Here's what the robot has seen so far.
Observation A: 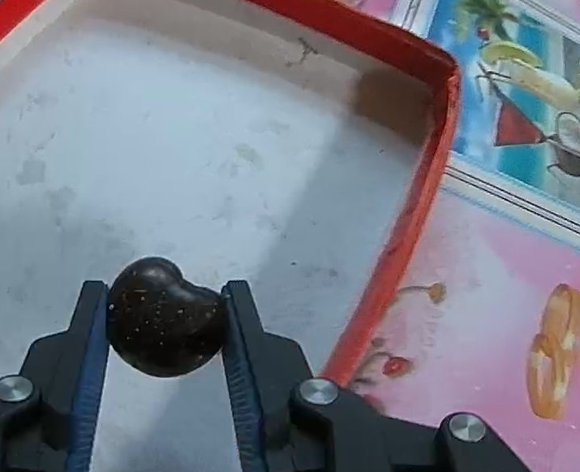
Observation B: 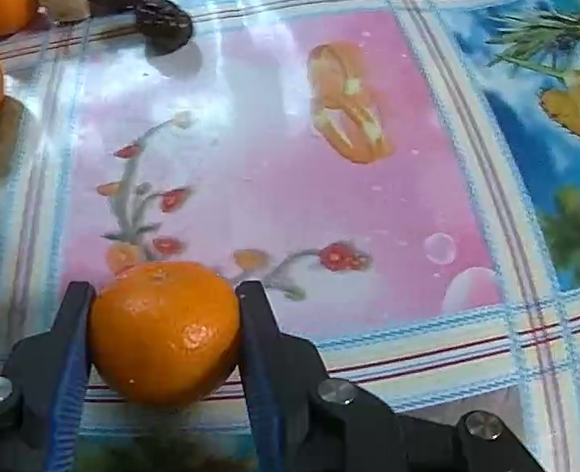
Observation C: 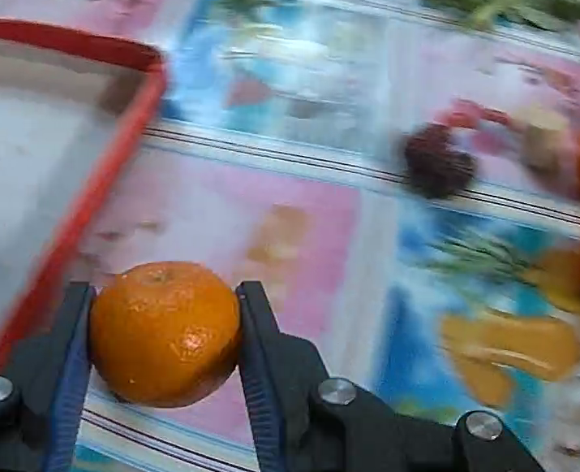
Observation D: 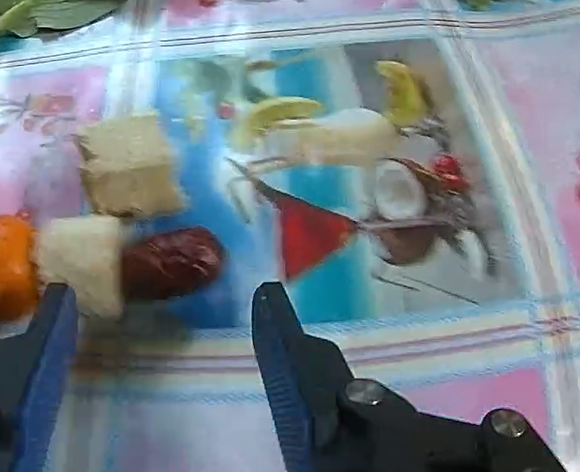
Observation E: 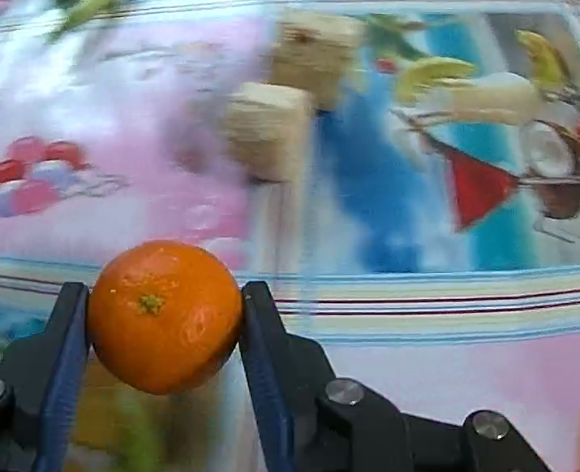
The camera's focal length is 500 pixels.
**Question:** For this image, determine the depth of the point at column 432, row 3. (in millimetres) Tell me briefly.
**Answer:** Depth: 202 mm.

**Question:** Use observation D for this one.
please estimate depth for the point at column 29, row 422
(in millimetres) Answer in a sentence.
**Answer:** It's roughly 68 mm from the lens.

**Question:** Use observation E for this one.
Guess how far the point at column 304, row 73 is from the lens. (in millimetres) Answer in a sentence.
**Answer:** I'd say 152 mm.

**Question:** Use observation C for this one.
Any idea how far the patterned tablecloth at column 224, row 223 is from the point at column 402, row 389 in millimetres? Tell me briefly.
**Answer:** approx 103 mm

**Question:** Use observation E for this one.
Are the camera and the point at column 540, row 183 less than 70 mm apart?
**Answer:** No.

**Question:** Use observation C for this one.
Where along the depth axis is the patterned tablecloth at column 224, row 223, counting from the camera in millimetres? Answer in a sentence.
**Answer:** The patterned tablecloth at column 224, row 223 sits about 217 mm away.

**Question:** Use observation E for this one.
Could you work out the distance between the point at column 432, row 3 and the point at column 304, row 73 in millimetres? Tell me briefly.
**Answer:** Approximately 94 mm.

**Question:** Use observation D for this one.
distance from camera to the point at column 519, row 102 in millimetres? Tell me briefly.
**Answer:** About 184 mm from the camera.

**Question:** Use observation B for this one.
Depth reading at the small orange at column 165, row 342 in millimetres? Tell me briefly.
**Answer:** 97 mm, roughly.

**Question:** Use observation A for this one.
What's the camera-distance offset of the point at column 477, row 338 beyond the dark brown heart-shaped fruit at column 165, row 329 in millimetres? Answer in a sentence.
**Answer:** The point at column 477, row 338 sits 58 mm further back.

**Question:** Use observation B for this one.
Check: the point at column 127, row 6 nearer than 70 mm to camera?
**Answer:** No.

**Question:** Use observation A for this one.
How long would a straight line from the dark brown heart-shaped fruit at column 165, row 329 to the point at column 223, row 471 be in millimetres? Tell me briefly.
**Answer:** About 58 mm apart.

